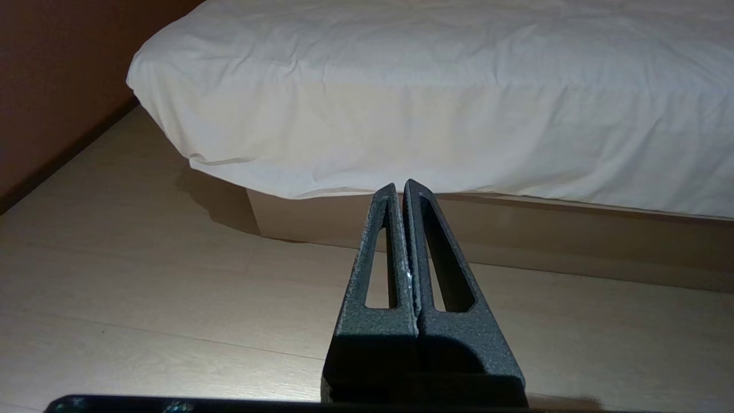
Question: Taking the point at (252,171) as the closer one, how much farther is the point at (258,269)?
Answer: About 20.3 cm.

Question: Range to the point at (601,136)?
Answer: About 61.0 cm.

Question: Can you tell me which is farther away, the point at (154,308) or the point at (94,219)?
Answer: The point at (94,219).

Question: Depth estimate for the point at (303,189), please.
Answer: About 76.7 cm.

